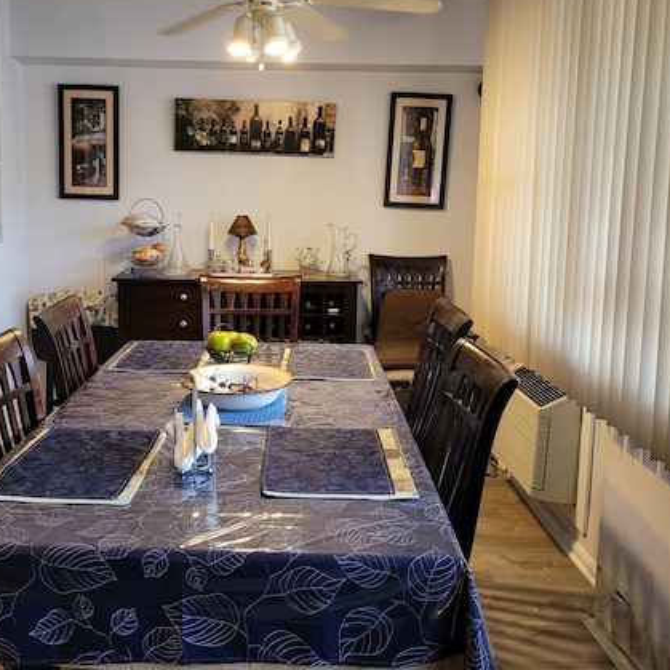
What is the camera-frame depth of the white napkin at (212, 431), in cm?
162.4
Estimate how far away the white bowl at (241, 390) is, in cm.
215.6
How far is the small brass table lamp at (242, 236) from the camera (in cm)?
443.6
